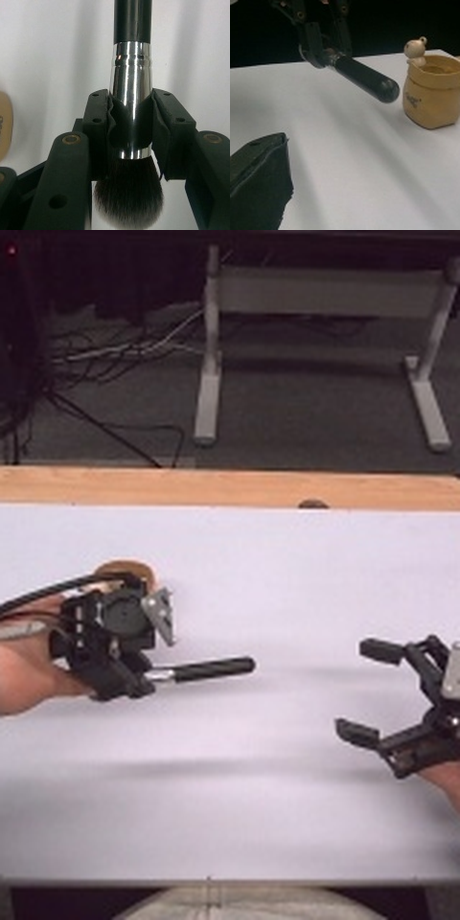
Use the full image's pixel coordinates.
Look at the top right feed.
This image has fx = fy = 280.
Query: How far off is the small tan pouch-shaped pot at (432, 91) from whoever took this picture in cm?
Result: I'd estimate 33.2 centimetres.
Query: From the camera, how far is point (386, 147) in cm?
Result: Maybe 32.8 centimetres.
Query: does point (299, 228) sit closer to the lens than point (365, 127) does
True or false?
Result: True
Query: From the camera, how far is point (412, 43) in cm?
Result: Its depth is about 34.9 centimetres.
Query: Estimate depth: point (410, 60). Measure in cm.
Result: 35.6 centimetres, roughly.
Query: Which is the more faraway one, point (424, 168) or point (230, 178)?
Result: Point (424, 168) is deeper.
